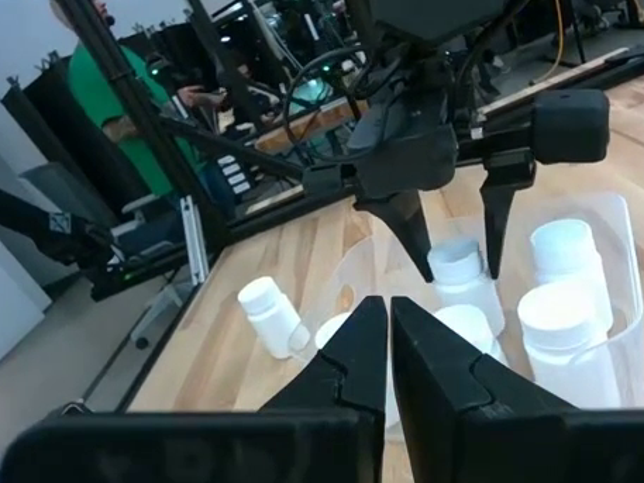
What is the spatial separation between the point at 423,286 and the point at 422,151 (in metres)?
0.218

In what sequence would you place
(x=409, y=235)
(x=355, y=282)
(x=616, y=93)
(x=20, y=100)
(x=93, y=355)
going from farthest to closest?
(x=20, y=100), (x=93, y=355), (x=616, y=93), (x=355, y=282), (x=409, y=235)

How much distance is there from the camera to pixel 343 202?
741 mm

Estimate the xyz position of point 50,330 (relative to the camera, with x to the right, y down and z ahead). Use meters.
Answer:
(-2.238, 0.735, 3.922)

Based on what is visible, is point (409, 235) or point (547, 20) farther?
point (547, 20)

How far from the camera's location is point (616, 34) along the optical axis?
363.4 cm

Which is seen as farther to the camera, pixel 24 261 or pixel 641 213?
pixel 24 261

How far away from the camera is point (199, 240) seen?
771mm

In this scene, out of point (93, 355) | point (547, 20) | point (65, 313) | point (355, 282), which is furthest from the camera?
point (65, 313)

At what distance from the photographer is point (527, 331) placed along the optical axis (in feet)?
0.739

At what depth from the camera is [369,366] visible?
0.230 ft

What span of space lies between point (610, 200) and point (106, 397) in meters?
2.756

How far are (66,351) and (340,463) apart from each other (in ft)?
12.610

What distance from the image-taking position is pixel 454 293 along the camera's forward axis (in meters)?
0.312

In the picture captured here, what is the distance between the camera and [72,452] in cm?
3.5

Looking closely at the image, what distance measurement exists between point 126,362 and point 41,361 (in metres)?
1.073

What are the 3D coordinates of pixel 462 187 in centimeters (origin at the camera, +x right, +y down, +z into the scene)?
(18.3, -6.9, 58.3)

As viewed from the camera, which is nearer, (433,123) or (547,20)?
(433,123)

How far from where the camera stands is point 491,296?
0.314m

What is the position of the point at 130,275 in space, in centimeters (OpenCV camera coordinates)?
(-35.8, 6.4, 88.7)

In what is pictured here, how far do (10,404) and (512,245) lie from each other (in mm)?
3511

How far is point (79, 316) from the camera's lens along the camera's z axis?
3905 millimetres

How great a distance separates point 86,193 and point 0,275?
1.211m
